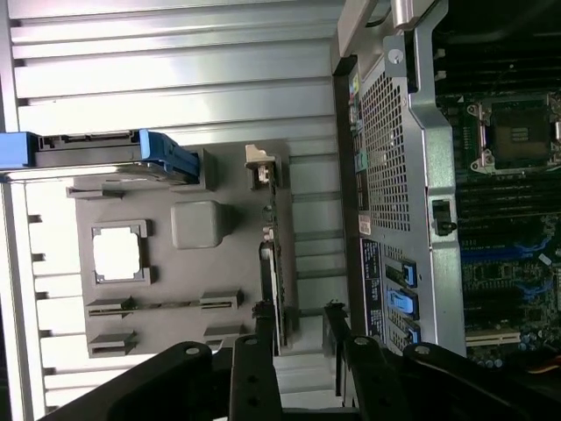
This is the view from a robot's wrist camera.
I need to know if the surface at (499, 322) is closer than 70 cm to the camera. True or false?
True.
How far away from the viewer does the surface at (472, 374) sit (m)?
0.088 m.
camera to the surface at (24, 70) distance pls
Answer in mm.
355 mm.
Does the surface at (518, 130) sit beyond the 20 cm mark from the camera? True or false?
True.
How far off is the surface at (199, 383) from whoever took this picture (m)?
0.096 m.
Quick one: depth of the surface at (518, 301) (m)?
0.341 m.
